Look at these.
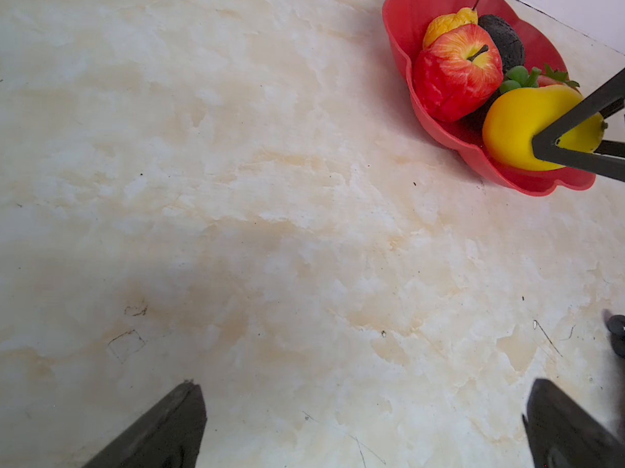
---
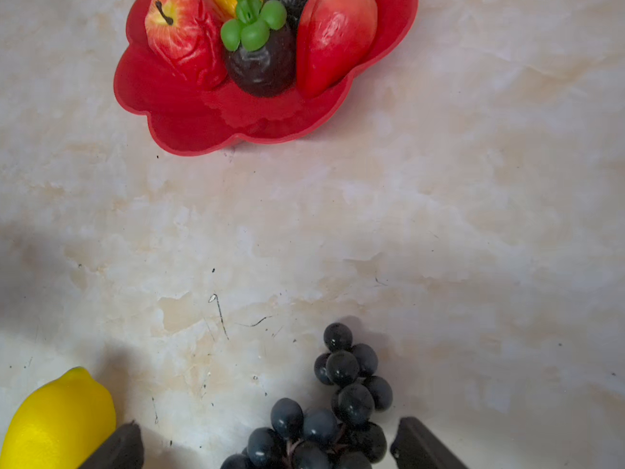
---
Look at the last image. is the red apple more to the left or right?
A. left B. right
A. left

